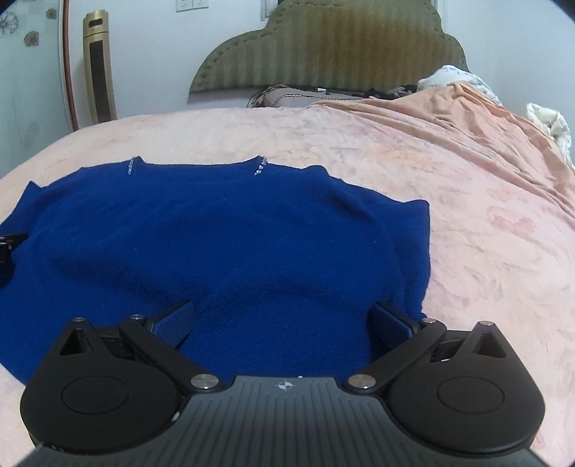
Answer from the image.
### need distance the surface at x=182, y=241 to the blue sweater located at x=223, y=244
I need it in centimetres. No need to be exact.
3 centimeters

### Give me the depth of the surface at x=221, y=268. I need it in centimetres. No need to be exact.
16 centimeters

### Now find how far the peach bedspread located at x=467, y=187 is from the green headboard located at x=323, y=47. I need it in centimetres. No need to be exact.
131 centimeters

